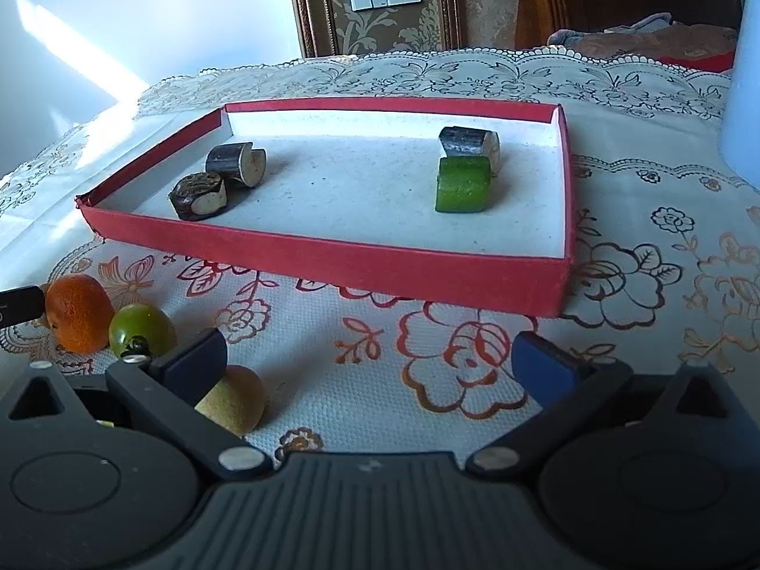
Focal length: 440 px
For the cut green chunk, the width is 1.1 in.
The pale round fruit located at (234, 404) and the green fruit located at (143, 323) differ in depth, and the closer of them is the pale round fruit.
Out of the cut green chunk and the tray, the one further from the camera is the tray.
